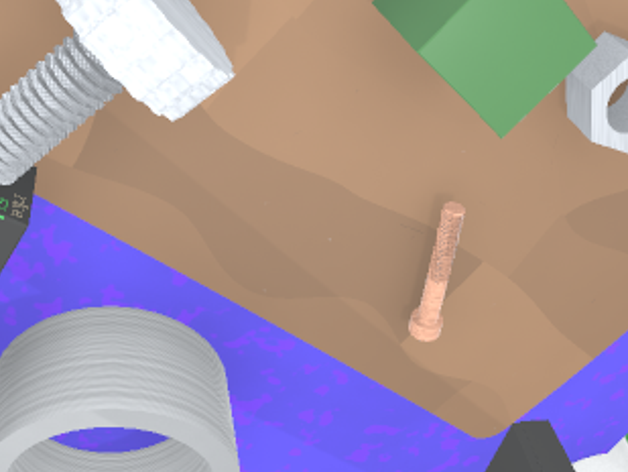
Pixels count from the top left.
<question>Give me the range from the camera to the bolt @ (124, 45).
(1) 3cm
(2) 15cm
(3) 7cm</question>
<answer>(2) 15cm</answer>
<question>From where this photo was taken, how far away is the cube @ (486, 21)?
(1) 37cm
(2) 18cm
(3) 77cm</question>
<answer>(2) 18cm</answer>
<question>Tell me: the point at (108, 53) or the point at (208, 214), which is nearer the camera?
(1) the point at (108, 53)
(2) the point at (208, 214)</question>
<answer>(1) the point at (108, 53)</answer>
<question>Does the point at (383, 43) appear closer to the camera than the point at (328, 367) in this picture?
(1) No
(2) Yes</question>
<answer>(2) Yes</answer>
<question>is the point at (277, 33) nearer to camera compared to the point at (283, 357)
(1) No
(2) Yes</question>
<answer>(2) Yes</answer>
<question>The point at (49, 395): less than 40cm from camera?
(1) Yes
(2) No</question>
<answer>(1) Yes</answer>
